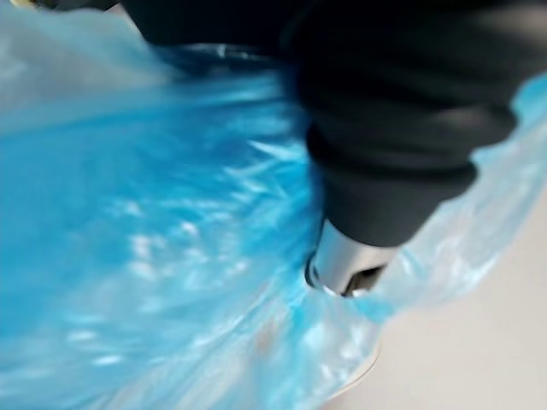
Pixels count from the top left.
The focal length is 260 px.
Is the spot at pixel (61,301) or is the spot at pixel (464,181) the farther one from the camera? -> The spot at pixel (61,301)
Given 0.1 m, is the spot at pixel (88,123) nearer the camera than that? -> Yes
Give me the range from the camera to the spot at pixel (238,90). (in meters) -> 0.077 m
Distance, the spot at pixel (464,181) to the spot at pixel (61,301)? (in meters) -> 0.137 m
